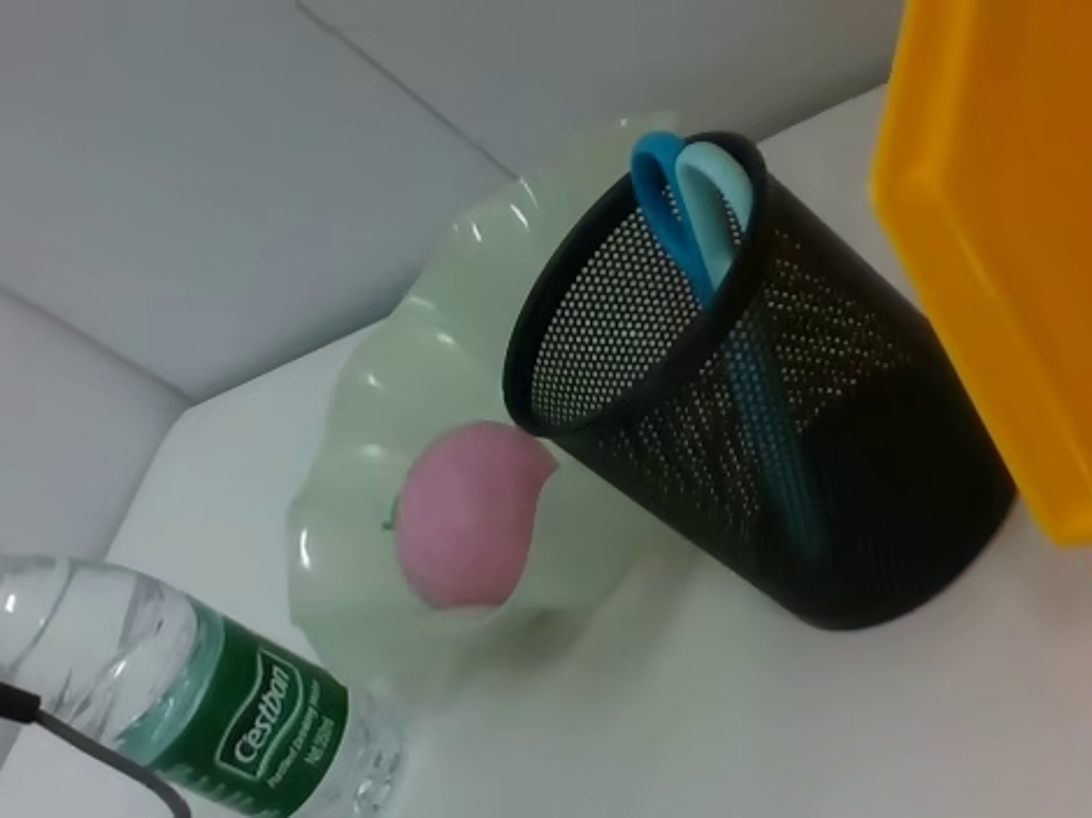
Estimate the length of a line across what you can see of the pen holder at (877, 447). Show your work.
Actual size ≈ 12.9 cm
Opposite edges: (576, 225), (940, 590)
Size in pixels = sqrt((940 - 576)^2 + (590 - 225)^2) = 515 px
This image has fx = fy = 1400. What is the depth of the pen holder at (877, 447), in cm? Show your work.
Depth = focal length * actual size / size in pixels = 1400 * 12.9 / 515 = 35.1 cm
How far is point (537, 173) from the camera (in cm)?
52.7
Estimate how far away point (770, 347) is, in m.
0.305
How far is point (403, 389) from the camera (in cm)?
55.7
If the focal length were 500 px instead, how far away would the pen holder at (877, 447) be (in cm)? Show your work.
Depth = focal length * actual size / size in pixels = 500 * 12.9 / 515 = 12.5 cm
